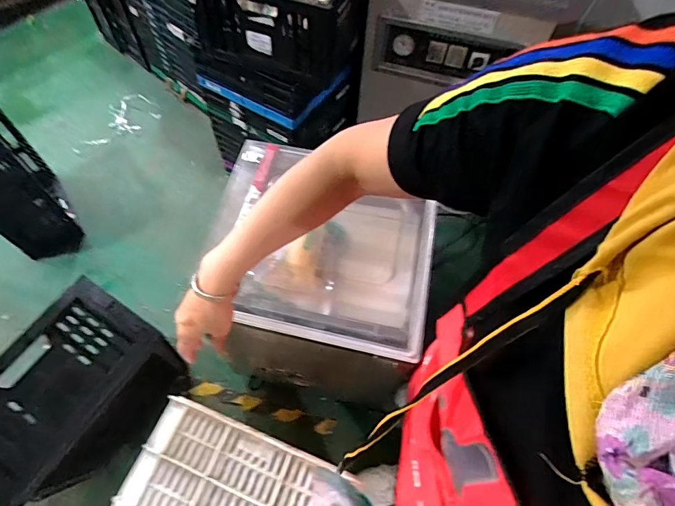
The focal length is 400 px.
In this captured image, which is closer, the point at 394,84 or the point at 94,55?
the point at 394,84

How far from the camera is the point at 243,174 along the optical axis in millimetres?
913

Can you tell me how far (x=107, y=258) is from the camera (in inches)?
57.00

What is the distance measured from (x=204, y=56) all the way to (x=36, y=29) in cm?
161.0

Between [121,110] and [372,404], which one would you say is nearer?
[372,404]

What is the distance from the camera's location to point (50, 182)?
155.6 cm

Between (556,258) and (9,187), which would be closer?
(556,258)

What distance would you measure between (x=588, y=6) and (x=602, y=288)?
1.506 m

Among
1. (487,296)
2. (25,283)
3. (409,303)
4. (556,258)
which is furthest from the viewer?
(25,283)

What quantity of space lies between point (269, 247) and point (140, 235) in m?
1.232

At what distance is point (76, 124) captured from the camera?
1715 mm

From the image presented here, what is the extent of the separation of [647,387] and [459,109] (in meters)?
0.187

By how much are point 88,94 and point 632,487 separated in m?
2.227

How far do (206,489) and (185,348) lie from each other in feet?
1.122

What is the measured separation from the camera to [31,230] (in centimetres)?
131.6

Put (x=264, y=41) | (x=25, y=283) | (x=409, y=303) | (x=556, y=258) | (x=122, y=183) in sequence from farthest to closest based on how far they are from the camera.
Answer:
(x=122, y=183) → (x=25, y=283) → (x=264, y=41) → (x=409, y=303) → (x=556, y=258)

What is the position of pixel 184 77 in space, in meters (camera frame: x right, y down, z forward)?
(-0.679, -0.775, 1.725)

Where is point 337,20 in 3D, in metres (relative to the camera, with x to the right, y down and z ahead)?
(-0.002, -0.543, 0.944)

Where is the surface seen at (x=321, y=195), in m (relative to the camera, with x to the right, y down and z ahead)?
(-0.018, -0.058, 0.407)

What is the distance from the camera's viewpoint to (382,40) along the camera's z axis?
3.677 feet

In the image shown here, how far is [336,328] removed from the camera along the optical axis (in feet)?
2.528

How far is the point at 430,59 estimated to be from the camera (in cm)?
115.0

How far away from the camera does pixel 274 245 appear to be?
43.1cm
